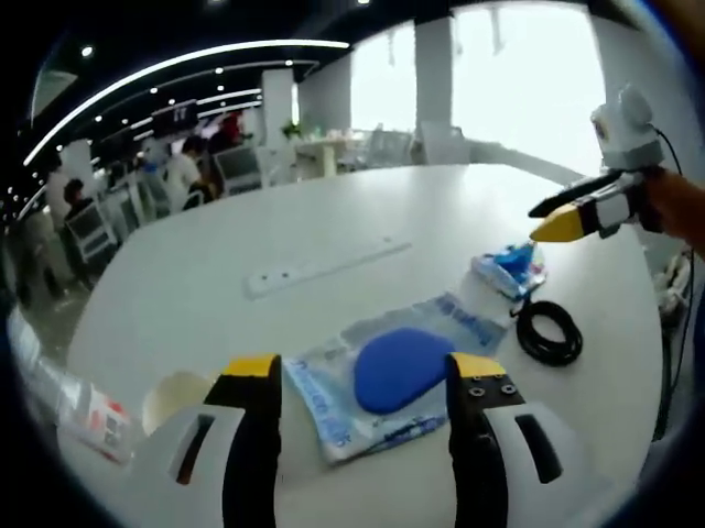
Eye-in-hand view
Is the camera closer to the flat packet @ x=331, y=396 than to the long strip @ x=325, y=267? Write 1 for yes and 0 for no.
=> 1
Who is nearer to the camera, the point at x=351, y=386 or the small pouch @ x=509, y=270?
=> point at x=351, y=386
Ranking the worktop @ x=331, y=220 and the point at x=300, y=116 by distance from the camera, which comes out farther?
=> point at x=300, y=116
